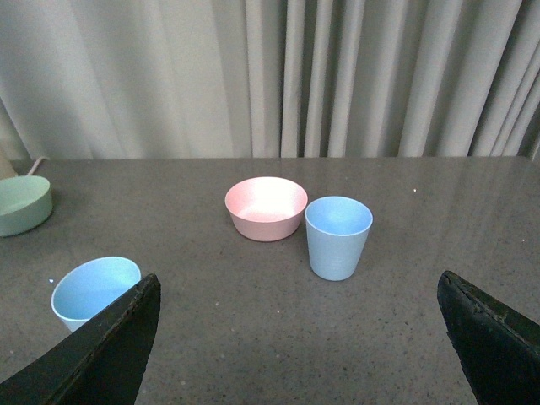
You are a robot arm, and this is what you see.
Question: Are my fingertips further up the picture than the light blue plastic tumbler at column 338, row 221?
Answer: No.

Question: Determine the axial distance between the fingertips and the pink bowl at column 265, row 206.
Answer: Looks like 39.3 cm.

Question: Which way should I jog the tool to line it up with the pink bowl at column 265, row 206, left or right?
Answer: The answer is left.

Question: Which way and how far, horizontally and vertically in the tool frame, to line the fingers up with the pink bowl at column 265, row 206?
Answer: The gripper should go 1.7 cm to the left and 20.1 cm down.

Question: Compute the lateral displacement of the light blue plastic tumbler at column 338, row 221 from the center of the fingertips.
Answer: Looks like 7.8 cm to the right.

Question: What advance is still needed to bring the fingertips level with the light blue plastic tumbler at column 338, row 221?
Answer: The light blue plastic tumbler at column 338, row 221: 28.6 cm.

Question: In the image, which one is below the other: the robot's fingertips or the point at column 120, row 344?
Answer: The point at column 120, row 344 appears below the robot's fingertips in the image.

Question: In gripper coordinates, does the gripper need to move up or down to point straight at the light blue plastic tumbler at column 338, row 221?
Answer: It's down.

